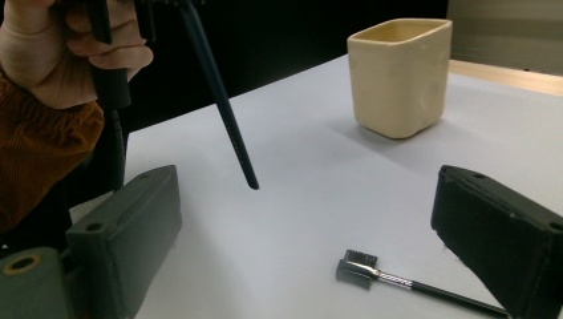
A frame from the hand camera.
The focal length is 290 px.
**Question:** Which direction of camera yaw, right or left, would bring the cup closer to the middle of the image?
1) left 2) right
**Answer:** 2)

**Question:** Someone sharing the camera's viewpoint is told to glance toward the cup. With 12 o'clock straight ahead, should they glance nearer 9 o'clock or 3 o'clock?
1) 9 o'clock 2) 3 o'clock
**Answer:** 2)

